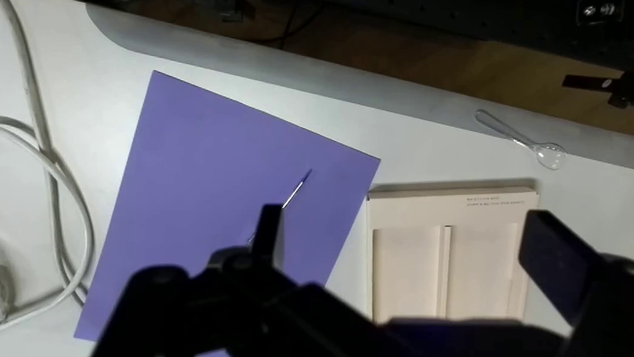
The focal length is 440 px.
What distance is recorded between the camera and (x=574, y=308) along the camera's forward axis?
0.129 meters

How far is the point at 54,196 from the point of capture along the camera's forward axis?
1.631 feet

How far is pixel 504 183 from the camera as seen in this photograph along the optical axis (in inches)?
19.65

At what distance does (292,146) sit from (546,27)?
28.3 cm

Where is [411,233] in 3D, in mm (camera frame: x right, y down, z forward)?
(109, 63, 511)

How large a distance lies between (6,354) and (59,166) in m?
0.269

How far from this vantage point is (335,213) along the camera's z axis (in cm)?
50.9

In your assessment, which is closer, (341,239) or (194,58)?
(194,58)

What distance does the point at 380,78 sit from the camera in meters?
0.472

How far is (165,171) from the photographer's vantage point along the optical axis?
1.615ft

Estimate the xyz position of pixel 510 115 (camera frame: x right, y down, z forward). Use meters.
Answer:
(0.210, -0.068, 0.479)

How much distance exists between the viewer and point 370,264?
52.1cm

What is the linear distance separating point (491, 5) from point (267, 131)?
0.843 feet

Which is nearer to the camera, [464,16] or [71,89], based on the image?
[464,16]

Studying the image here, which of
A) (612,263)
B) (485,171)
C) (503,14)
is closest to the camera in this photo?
(612,263)

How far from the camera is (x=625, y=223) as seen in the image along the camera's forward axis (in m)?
0.517

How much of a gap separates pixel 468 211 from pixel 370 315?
0.176 meters

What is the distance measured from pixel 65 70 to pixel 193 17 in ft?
0.463

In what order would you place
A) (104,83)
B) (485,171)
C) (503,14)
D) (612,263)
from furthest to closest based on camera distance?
(485,171) → (104,83) → (503,14) → (612,263)

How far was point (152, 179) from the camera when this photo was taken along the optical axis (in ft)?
1.625

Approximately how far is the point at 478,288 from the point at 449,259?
58mm

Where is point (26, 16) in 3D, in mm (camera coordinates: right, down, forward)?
(-287, -161, 443)
